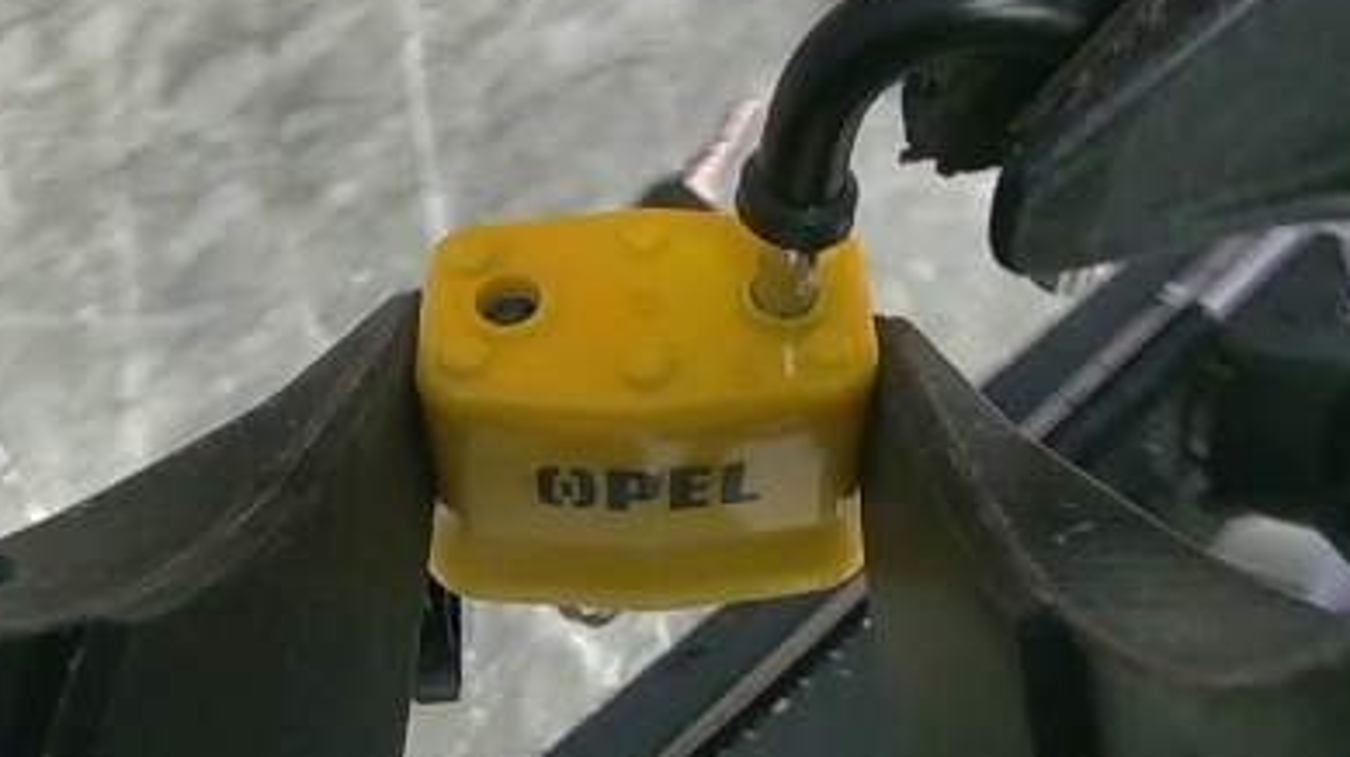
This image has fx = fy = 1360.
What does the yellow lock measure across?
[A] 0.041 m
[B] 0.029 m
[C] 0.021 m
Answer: [A] 0.041 m
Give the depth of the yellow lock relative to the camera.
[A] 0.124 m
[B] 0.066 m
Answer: [A] 0.124 m
